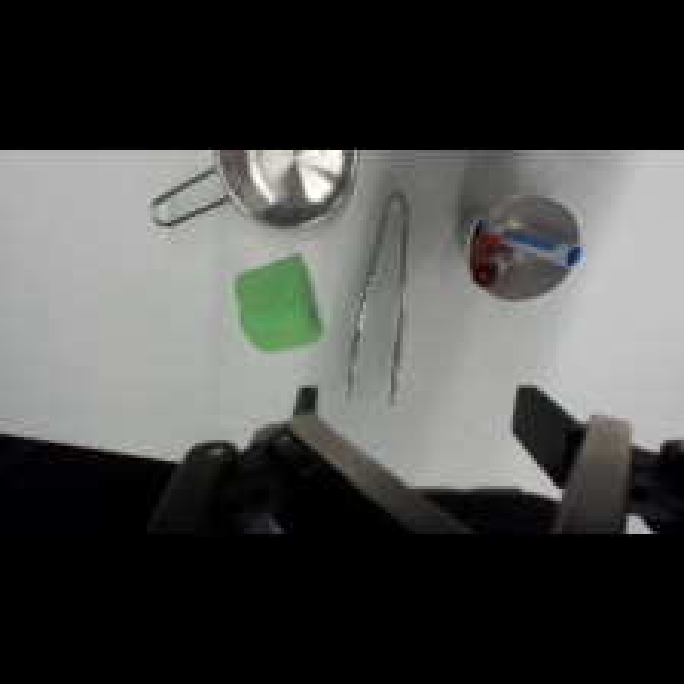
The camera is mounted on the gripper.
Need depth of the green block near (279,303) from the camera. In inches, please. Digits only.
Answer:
16.1
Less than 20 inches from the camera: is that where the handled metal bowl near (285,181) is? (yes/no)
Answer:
yes
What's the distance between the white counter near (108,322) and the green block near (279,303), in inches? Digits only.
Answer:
9.5
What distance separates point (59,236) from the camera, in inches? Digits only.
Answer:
17.4
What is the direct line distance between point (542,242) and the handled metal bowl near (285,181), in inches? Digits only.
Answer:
10.3
